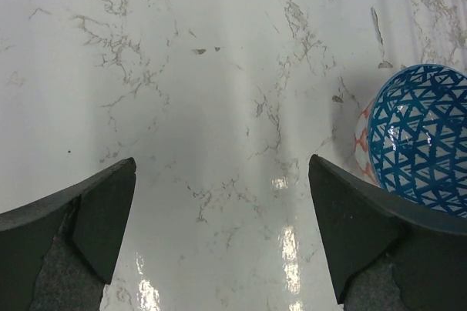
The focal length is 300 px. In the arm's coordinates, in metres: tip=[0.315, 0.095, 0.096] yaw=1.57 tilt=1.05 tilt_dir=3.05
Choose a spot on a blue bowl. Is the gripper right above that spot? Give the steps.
Blue bowl: at (418, 115)
Spot straight below the gripper: (205, 169)
Offset right in the picture ≈ 0.183 m
Offset up in the picture ≈ 0.046 m
Picture right, in the arm's axes = (cos(yaw), sin(yaw)) = (cos(1.57), sin(1.57)) = (0.001, 1.000)
Picture up, in the arm's axes = (-sin(yaw), cos(yaw)) = (-1.000, 0.001)
Move = offset right · picture right + offset up · picture up = 0.183 · (0.001, 1.000) + 0.046 · (-1.000, 0.001) = (-0.046, 0.183) m
Goal = tip + move = (0.315, 0.095) + (-0.046, 0.183) = (0.269, 0.278) m
Distance to move = √((-0.046)² + 0.183²) = 0.189 m
Lined up (within 0.02 m)? 0.189 ≥ 0.02, so no
